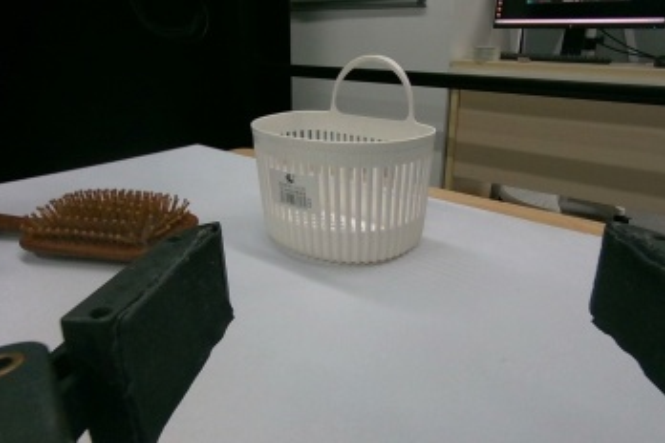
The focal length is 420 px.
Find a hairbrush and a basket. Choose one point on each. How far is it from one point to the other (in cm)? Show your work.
Hairbrush: at (104, 218), depth: about 33.2 cm
Basket: at (341, 197), depth: about 30.6 cm
Difference in the image plane: about 19.4 cm
Depth difference = 33.2 - 30.6 = 2.6 cm
Straight-line distance = sqrt(difference in the image plane^2 + depth difference^2) = sqrt(19.4^2 + 2.6^2) = 19.6 cm
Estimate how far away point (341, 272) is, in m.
0.320
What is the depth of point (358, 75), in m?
1.299
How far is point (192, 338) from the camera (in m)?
0.080
